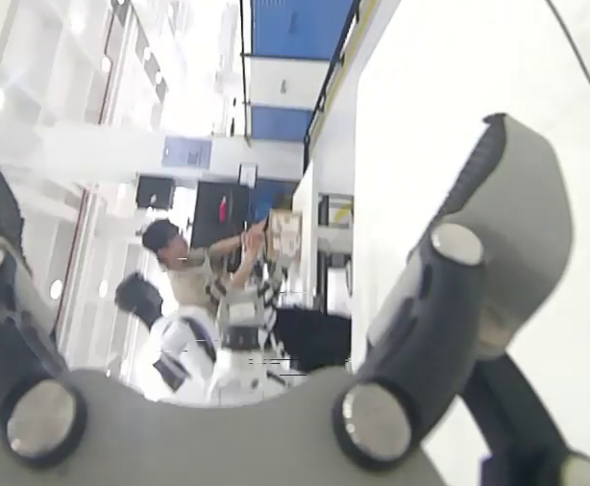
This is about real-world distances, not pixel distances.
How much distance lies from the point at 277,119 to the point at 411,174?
406.1 cm

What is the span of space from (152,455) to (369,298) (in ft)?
2.445

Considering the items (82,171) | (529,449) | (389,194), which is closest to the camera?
(529,449)

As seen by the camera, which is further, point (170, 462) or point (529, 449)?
point (529, 449)

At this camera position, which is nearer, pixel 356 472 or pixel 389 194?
pixel 356 472

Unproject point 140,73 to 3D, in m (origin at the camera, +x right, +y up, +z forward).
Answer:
(-1.995, 2.161, 5.004)

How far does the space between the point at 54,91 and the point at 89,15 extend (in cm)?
101.4

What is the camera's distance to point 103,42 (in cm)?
460.8

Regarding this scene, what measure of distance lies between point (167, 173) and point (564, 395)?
4.182 meters

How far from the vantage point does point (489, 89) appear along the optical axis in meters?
0.377

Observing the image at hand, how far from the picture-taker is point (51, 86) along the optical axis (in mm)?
4269

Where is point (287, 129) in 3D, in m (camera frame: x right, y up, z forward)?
(-0.087, 1.265, 4.591)

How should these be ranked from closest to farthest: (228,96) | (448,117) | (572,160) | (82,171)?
(572,160)
(448,117)
(82,171)
(228,96)

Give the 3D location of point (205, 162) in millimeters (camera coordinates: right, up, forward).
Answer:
(-912, 822, 4213)

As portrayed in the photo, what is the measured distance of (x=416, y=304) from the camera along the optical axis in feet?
0.269

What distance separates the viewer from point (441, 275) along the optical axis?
83mm

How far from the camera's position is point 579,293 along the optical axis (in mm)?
300

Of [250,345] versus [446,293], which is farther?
[250,345]

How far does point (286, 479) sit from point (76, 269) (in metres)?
5.818

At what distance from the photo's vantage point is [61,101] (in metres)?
4.452

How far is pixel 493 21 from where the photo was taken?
0.361m

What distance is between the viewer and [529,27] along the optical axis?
31.5 centimetres

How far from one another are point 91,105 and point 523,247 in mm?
5608
